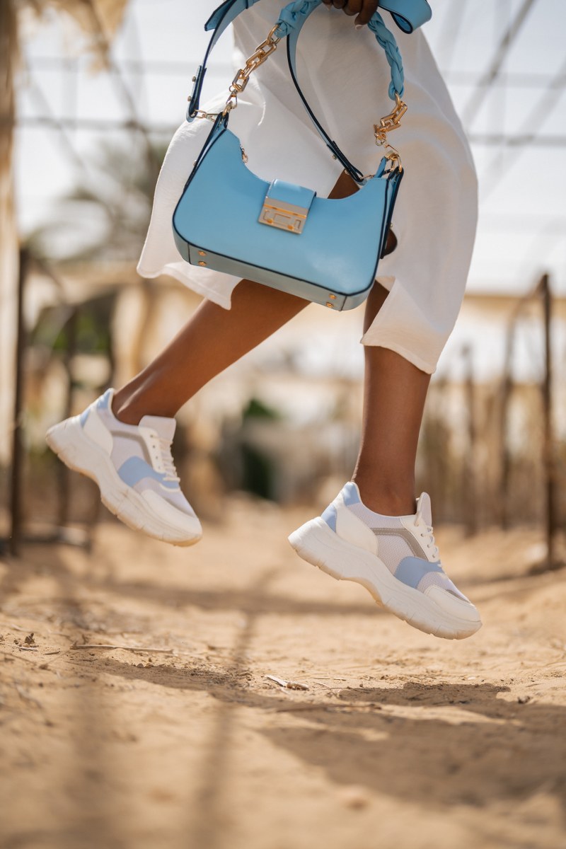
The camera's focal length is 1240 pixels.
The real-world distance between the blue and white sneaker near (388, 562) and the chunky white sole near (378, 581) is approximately 0.028 metres.
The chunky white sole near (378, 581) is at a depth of 1.573 metres.
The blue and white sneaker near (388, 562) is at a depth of 1.578 metres.
